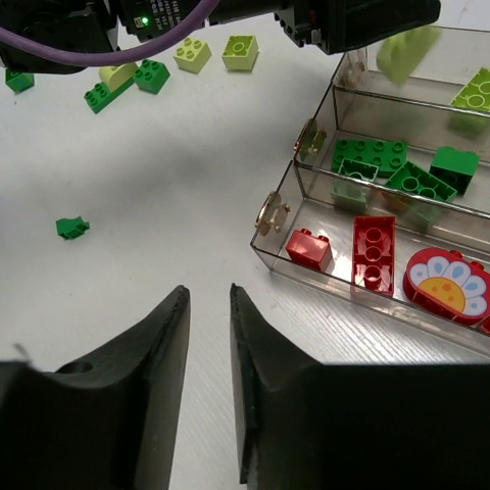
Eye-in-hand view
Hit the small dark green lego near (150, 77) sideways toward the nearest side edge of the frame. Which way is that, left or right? left
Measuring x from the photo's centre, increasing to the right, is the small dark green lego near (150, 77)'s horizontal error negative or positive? negative
